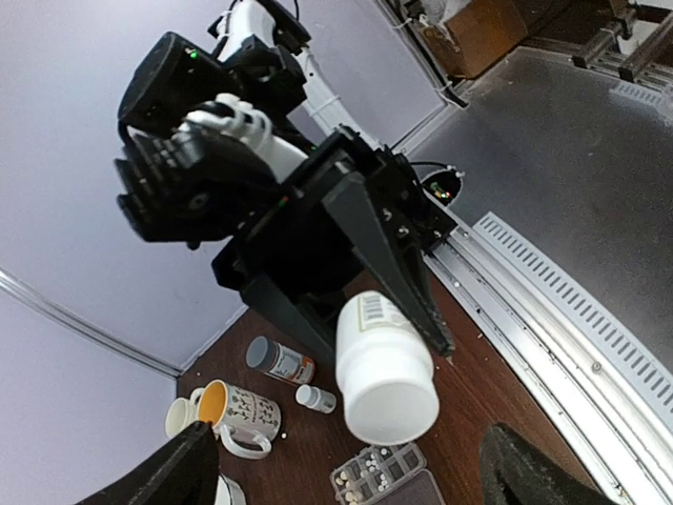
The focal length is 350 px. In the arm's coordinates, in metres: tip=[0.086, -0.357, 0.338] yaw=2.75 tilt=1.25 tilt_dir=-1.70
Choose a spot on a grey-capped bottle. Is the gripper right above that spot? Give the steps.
Grey-capped bottle: at (279, 361)
Spot straight below the gripper: (364, 450)
Error right in the picture ≈ -0.313 m
Error up in the picture ≈ 0.208 m
Picture right, in the arm's axes = (cos(yaw), sin(yaw)) = (cos(2.75), sin(2.75)) = (-0.924, 0.382)
Picture up, in the arm's axes = (-sin(yaw), cos(yaw)) = (-0.382, -0.924)
Move = error right * picture right + error up * picture up = -0.313 * (-0.924, 0.382) + 0.208 * (-0.382, -0.924) = (0.210, -0.312) m
Goal = tip + move = (0.086, -0.357) + (0.210, -0.312) = (0.296, -0.669) m
Length of the move = sqrt(0.210^2 + (-0.312)^2) = 0.376 m
Lined up (within 0.02 m)? 0.376 >= 0.02, so no
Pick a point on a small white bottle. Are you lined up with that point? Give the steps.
Small white bottle: at (317, 398)
Spot straight below the gripper: (364, 450)
Error right in the picture ≈ -0.272 m
Error up in the picture ≈ 0.155 m
Picture right, in the arm's axes = (cos(yaw), sin(yaw)) = (cos(2.75), sin(2.75)) = (-0.924, 0.382)
Picture up, in the arm's axes = (-sin(yaw), cos(yaw)) = (-0.382, -0.924)
Move = error right * picture right + error up * picture up = -0.272 * (-0.924, 0.382) + 0.155 * (-0.382, -0.924) = (0.192, -0.247) m
Goal = tip + move = (0.086, -0.357) + (0.192, -0.247) = (0.278, -0.604) m
Length of the move = sqrt(0.192^2 + (-0.247)^2) = 0.313 m
Lined up (within 0.02 m)? 0.313 >= 0.02, so no
